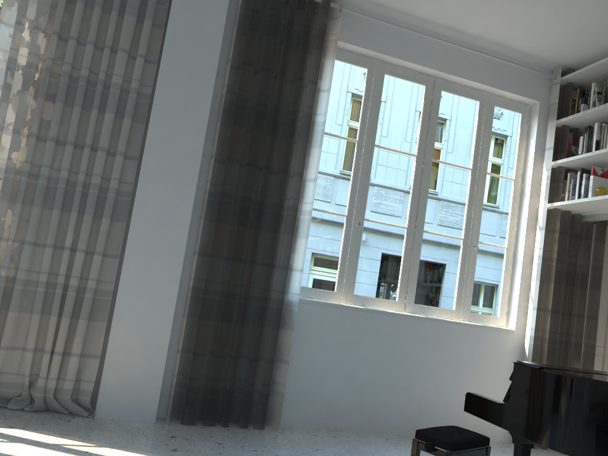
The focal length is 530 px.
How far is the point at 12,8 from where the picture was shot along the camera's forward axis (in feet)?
11.0

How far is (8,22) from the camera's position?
3.35 meters

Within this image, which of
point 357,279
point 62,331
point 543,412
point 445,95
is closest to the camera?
point 543,412

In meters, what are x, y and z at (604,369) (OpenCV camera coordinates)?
(2.57, 1.15, 4.51)

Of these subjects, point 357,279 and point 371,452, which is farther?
point 357,279

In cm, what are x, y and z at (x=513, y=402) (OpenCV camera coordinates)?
(90, 72, 225)

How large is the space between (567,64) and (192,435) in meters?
4.20

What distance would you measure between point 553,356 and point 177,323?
305 centimetres

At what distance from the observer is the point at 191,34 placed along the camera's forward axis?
3605 millimetres

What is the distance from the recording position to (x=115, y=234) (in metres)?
3.45

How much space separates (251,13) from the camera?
373 cm

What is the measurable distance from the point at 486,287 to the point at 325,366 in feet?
5.25

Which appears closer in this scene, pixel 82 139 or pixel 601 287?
pixel 82 139

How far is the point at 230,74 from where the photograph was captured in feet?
12.4

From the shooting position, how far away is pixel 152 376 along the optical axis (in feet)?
11.2

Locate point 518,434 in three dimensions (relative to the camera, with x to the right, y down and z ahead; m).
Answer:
(0.89, 0.83, 2.20)

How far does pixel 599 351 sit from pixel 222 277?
329 cm

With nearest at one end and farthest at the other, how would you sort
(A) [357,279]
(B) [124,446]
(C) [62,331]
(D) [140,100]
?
(B) [124,446] → (C) [62,331] → (D) [140,100] → (A) [357,279]

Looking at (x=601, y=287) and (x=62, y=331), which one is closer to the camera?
(x=62, y=331)

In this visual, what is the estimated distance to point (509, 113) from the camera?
15.2 ft

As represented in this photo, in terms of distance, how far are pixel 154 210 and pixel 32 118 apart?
94 centimetres

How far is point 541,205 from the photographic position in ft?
14.6

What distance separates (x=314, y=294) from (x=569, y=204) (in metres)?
2.19
